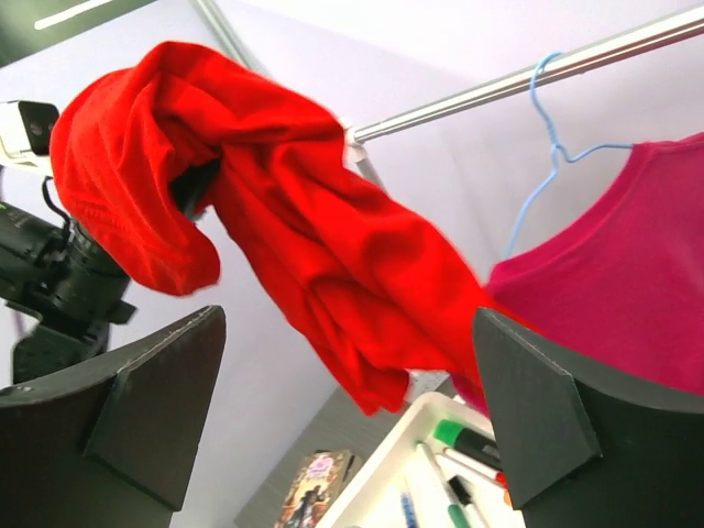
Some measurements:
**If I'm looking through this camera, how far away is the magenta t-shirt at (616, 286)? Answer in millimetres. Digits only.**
470

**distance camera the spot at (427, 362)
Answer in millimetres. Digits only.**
324

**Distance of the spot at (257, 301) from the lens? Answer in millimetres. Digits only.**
998

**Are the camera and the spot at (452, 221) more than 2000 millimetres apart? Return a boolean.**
False

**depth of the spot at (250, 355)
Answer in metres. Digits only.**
0.980

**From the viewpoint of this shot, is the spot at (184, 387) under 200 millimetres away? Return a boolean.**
True

